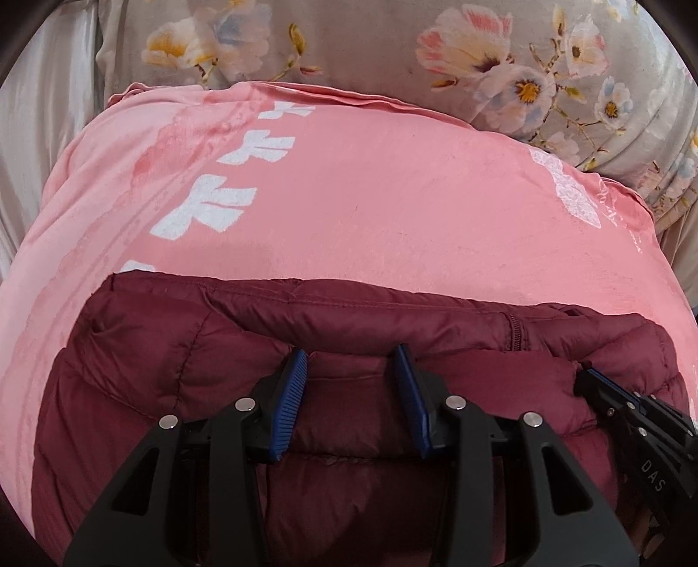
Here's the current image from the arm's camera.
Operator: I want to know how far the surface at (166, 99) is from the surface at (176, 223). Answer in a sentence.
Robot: I get 350 mm.
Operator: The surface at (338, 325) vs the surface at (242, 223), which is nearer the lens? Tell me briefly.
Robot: Closer: the surface at (338, 325)
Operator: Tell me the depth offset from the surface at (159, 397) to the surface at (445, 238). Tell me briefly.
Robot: Around 158 mm, I think.
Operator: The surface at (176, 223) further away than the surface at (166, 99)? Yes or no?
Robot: no
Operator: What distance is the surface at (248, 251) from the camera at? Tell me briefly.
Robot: Close to 214 mm.
